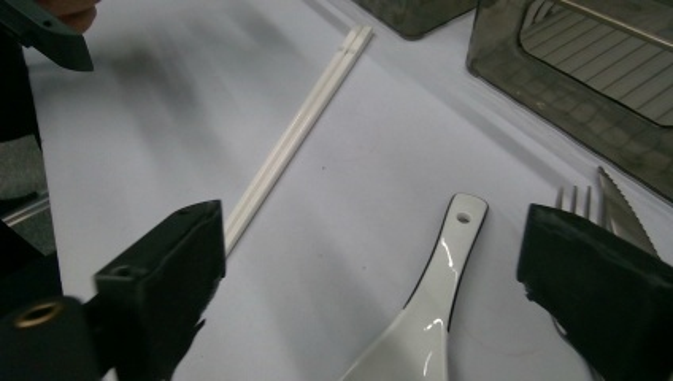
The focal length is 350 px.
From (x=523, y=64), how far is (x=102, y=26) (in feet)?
1.201

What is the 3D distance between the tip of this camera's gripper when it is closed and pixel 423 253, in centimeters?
6.2

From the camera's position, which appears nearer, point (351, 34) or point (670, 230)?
point (670, 230)

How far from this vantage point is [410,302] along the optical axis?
0.141 meters

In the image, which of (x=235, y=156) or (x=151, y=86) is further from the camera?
(x=151, y=86)

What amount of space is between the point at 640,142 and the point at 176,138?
25.3 centimetres

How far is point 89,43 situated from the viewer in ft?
1.023

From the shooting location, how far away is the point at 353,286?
0.156 meters

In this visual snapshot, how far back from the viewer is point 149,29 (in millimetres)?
313

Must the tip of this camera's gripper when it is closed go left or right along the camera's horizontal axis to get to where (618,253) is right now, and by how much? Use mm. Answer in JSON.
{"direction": "right", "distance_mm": 45}

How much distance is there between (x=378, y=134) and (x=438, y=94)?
4.9 cm

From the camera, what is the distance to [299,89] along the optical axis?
238 millimetres

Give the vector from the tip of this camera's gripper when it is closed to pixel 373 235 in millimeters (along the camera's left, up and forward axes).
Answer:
(-10, -16, 56)

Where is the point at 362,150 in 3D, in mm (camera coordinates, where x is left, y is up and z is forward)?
(-15, 23, 200)

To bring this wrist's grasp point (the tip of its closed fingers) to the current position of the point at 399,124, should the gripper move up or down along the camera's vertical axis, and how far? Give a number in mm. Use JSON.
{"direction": "up", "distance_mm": 46}

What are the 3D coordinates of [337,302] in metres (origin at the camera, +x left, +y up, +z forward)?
(-0.001, -0.050, 0.153)

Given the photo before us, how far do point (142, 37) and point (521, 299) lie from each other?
0.351 metres

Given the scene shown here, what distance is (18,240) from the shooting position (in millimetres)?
365

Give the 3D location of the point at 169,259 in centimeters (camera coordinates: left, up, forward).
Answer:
(3.1, -1.3, 6.4)

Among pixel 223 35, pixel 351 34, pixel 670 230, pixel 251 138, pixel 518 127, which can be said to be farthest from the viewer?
pixel 223 35

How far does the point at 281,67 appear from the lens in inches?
10.05

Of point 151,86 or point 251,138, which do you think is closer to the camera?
point 251,138

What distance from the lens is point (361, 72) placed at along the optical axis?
24.0 centimetres

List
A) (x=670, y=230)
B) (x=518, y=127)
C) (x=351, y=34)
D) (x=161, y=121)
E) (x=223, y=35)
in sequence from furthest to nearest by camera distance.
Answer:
(x=223, y=35)
(x=351, y=34)
(x=161, y=121)
(x=518, y=127)
(x=670, y=230)

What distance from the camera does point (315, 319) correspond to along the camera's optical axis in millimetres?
150

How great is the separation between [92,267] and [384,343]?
15.6cm

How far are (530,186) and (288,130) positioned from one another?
140mm
